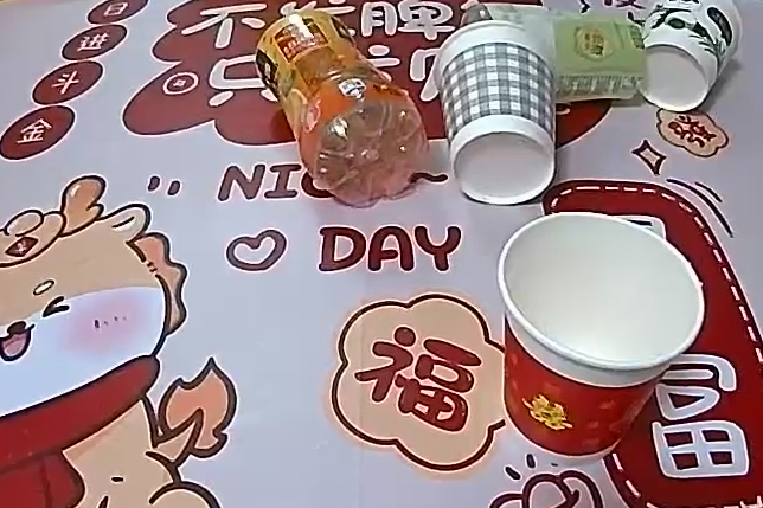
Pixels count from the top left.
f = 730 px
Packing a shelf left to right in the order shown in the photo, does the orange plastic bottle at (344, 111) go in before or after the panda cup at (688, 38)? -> before
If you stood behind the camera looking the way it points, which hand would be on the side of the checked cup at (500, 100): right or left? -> right
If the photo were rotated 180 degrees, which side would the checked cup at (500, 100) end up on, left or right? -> left
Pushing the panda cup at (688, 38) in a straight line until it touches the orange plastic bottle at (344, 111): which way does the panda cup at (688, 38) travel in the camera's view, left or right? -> left
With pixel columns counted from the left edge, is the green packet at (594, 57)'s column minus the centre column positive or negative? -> positive
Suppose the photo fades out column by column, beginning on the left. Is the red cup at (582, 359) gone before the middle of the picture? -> no
